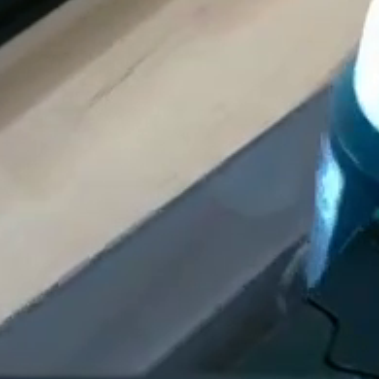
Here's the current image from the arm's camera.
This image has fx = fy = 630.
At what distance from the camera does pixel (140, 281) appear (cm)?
roughly 17.0 cm
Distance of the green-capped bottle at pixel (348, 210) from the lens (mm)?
roughly 110 mm
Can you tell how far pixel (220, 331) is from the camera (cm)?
roughly 16.1 cm
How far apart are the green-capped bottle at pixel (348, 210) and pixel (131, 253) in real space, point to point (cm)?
roughly 7.7 cm
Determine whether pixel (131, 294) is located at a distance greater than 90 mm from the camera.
yes
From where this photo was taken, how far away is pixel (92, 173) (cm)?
roughly 18.6 cm
